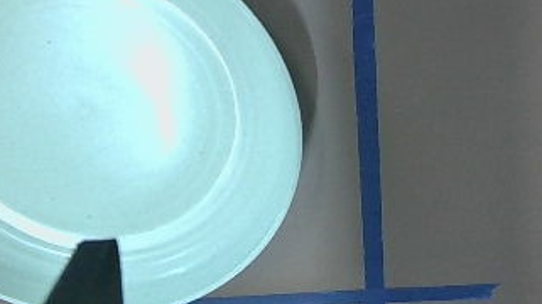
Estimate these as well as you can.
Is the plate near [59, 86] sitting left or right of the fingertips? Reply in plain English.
To bring the tool in line with the plate, nudge it left.
